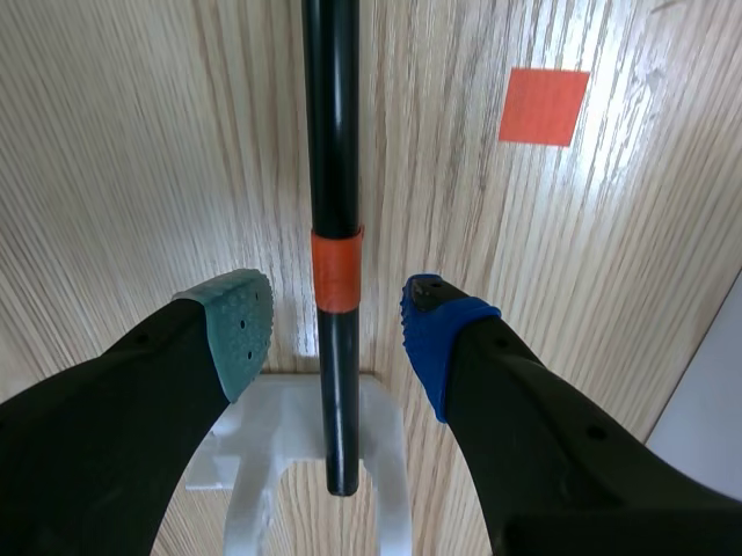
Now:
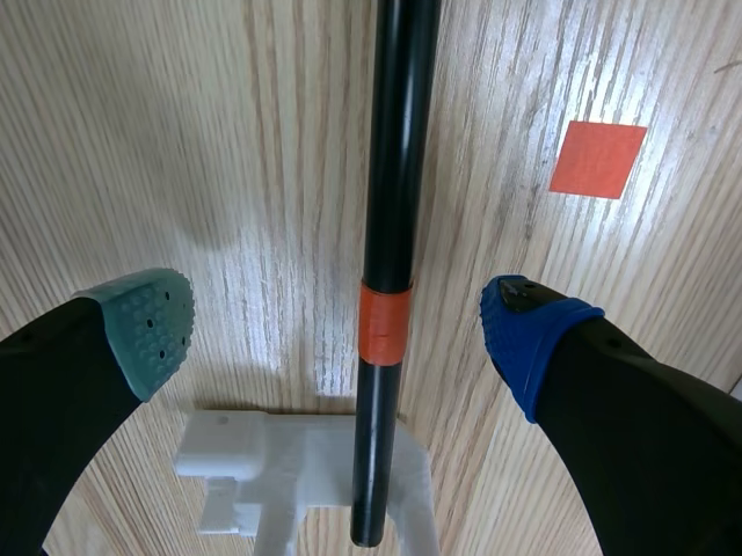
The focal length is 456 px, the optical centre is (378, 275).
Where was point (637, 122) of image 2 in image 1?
[579, 67]
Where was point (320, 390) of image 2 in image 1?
[296, 350]
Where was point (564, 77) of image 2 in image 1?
[501, 22]
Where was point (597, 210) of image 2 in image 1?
[549, 158]
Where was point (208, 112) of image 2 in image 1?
[160, 74]
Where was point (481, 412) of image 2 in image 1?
hidden
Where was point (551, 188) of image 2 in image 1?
[500, 137]
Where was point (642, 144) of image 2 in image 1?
[587, 89]
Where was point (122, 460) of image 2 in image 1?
hidden
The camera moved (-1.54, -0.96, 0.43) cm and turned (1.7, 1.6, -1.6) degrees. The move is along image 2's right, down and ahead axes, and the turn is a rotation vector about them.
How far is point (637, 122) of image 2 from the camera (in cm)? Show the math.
In image 1: (579, 67)
Lens distortion: small
Corrected for the turn = (579, 67) rotated by (-1.7, -1.6, 1.6) degrees = (567, 91)
Disparity in x = 567 - 637 = -70 px
Pixels from centre = 567 - 378 = 189 px
Depth = (focal length * move right - pixels from centre * move ahead) / disparity = (456 * (-1.54) - 189 * 0.43) / (-70) = (-702.24 - 81.27) / (-70) = -783.51 / (-70) = 11.2 cm
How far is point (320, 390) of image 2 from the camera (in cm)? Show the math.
In image 1: (296, 350)
Lens distortion: small
Corrected for the turn = (296, 350) rotated by (-1.7, -1.6, 1.6) degrees = (280, 362)
Disparity in x = 280 - 320 = -40 px
Pixels from centre = 280 - 378 = -98 px
Depth = (focal length * move right - pixels from centre * move ahead) / disparity = (456 * (-1.54) - (-98) * 0.43) / (-40) = (-702.24 - (-42.14)) / (-40) = -660.1 / (-40) = 16.5 cm
